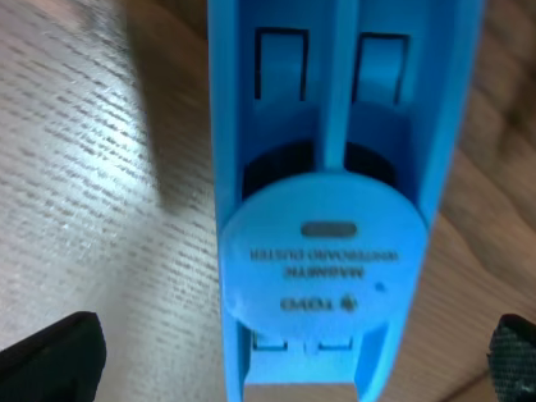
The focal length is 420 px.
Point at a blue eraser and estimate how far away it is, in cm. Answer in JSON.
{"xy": [343, 33], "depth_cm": 8.0}
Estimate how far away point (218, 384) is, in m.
0.17
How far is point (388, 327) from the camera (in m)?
0.12
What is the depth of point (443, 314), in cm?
15.2
